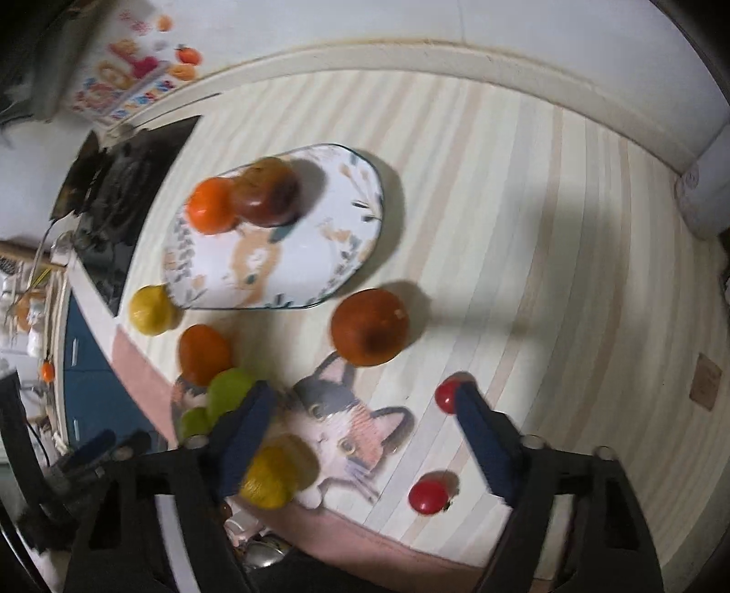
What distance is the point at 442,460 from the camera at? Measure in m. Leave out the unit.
0.196
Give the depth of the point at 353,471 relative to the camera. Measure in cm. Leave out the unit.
21.6
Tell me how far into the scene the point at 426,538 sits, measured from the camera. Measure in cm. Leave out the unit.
18.7
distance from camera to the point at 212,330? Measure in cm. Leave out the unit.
24.3
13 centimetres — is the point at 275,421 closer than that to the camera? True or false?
false
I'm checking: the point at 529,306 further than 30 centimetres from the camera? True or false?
false
